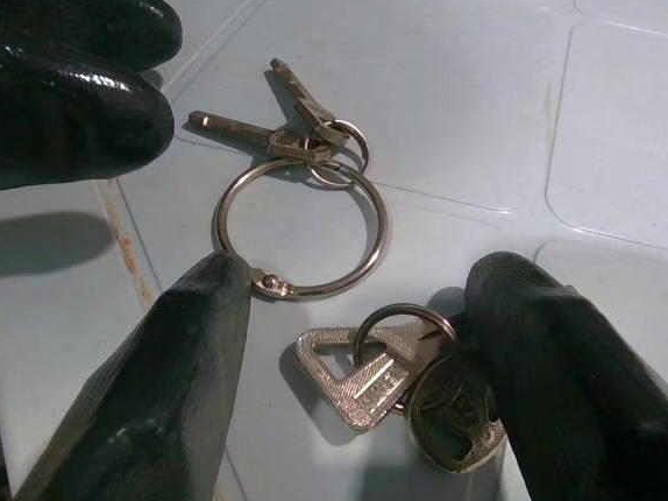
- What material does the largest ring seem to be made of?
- Shiny metal
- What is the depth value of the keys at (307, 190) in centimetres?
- 13.3 centimetres.
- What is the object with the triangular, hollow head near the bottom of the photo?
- A key
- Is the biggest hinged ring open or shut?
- Shut
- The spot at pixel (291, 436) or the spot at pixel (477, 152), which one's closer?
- The spot at pixel (291, 436).
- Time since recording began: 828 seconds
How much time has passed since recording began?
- 828 seconds
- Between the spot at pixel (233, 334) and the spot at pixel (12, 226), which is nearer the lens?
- The spot at pixel (233, 334).
